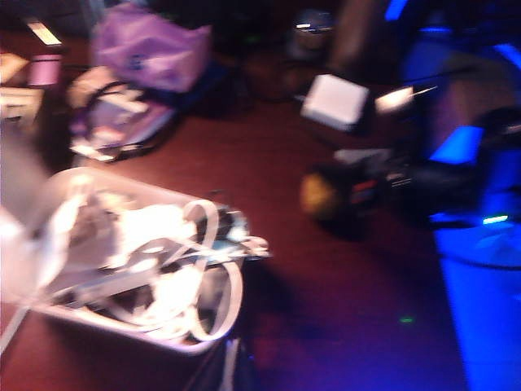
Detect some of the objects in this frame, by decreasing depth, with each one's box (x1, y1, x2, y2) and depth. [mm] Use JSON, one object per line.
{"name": "white power adapter", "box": [301, 74, 369, 131], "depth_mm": 590}
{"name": "purple bag", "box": [93, 3, 211, 92], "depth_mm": 521}
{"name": "white cable", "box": [0, 305, 30, 357], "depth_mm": 411}
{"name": "white plastic bin", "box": [0, 168, 214, 354], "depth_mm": 372}

